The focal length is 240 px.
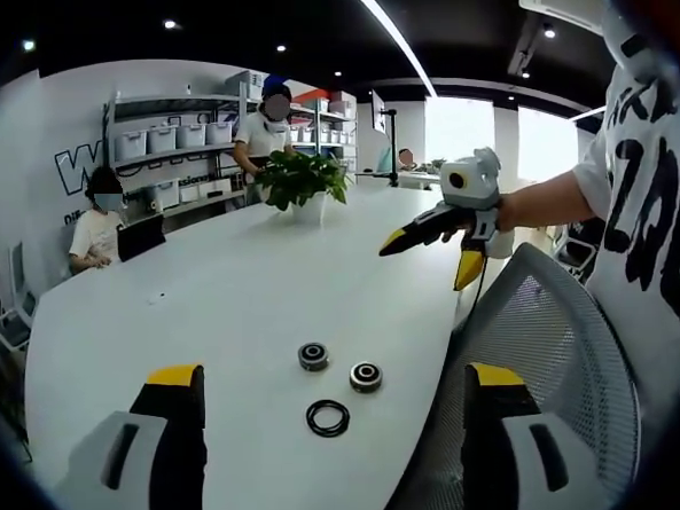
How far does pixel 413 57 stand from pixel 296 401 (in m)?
3.942

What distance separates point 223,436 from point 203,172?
3074 millimetres

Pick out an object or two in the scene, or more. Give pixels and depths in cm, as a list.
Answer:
- wheels (314, 355): 30.5 cm

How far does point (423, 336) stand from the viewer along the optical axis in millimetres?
357

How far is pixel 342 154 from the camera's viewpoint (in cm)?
433.6

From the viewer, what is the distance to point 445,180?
0.289 meters

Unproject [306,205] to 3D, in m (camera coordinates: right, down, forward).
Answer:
(-0.132, -0.196, 0.946)

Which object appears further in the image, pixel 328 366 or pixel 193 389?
pixel 328 366

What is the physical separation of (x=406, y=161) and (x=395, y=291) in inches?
184.12

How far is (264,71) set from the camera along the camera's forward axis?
9.107 feet

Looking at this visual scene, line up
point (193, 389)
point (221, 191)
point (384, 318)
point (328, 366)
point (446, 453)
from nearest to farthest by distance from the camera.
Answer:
point (193, 389) < point (446, 453) < point (328, 366) < point (384, 318) < point (221, 191)

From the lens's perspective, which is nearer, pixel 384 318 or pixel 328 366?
pixel 328 366

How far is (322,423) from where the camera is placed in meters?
0.227

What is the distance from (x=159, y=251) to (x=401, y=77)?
5.028 metres

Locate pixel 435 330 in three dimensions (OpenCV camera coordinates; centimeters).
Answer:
(15.7, 12.5, 36.6)

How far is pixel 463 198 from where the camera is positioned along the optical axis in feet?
0.930

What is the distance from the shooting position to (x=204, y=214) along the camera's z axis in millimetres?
2552

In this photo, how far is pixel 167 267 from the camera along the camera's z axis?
2.032 feet
